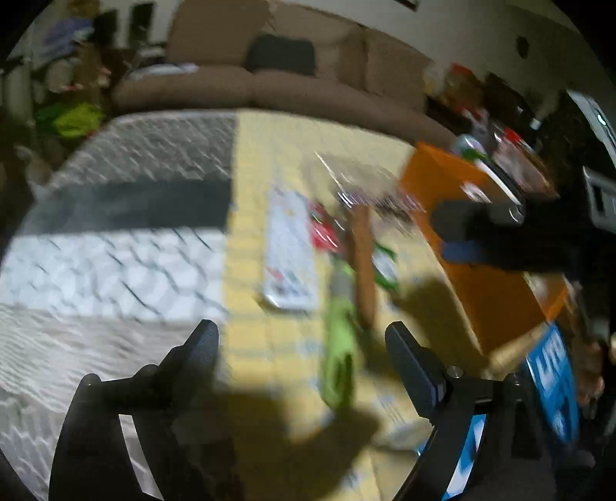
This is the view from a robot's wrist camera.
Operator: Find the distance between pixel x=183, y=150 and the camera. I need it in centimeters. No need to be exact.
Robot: 31
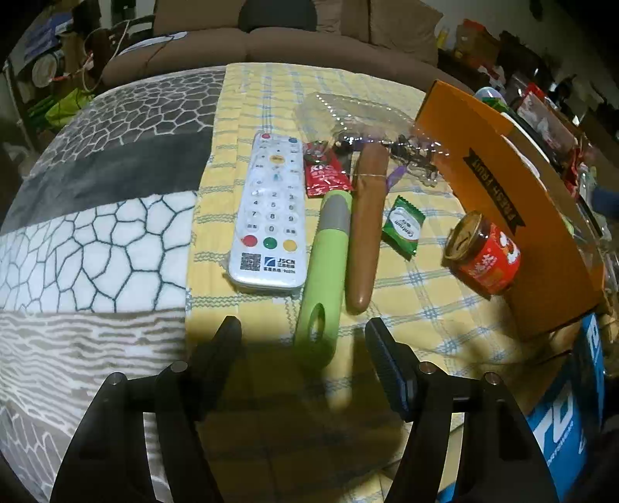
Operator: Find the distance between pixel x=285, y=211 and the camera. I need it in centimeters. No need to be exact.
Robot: 14
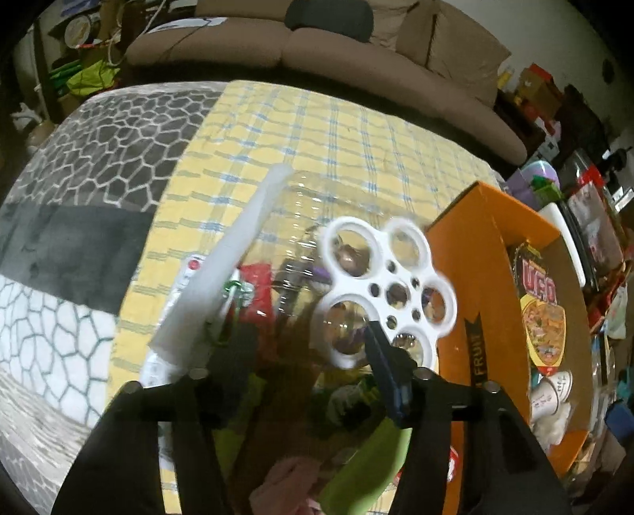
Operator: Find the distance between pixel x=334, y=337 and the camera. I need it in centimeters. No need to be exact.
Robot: 15
